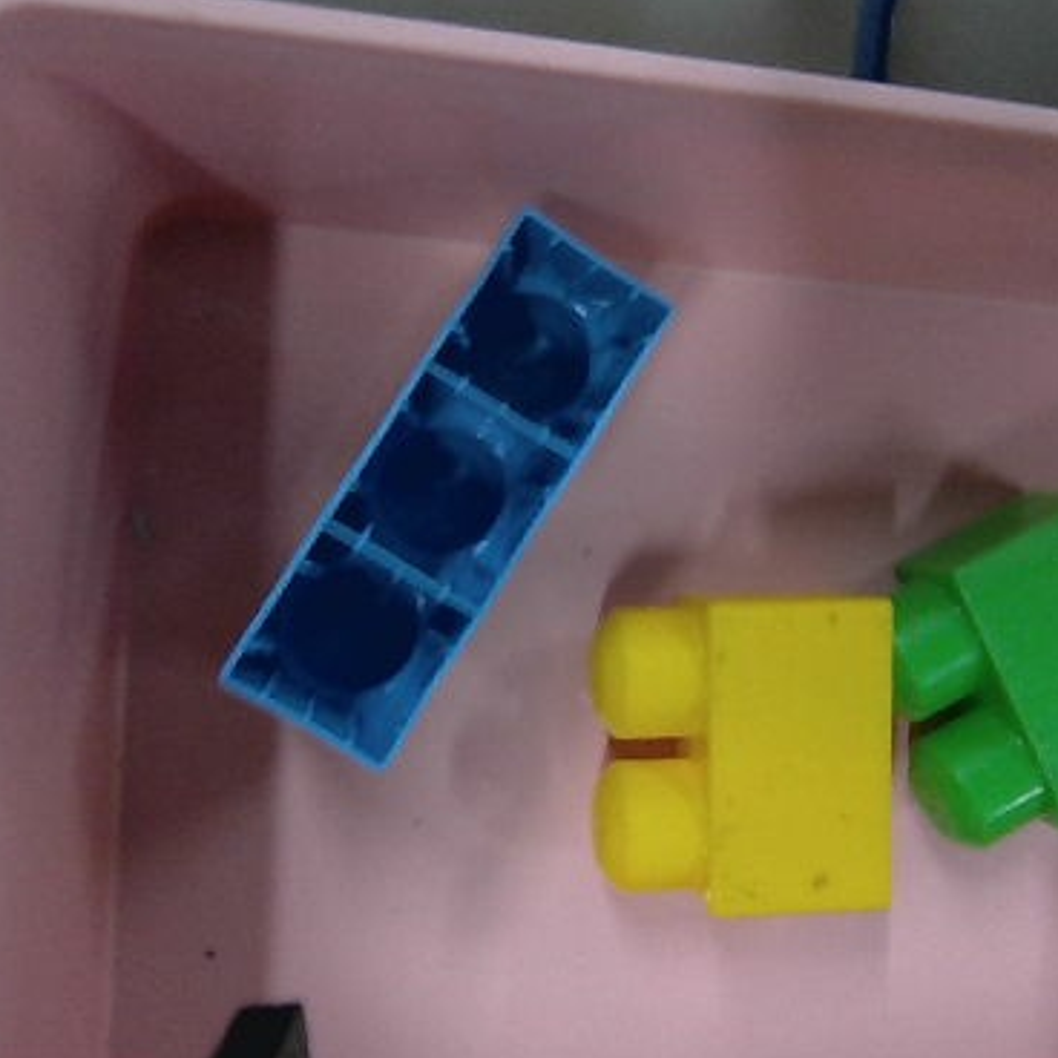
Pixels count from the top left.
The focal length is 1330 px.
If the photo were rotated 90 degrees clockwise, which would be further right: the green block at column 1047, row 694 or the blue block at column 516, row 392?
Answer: The blue block.
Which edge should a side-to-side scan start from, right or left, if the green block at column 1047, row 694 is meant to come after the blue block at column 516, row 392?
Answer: Left.
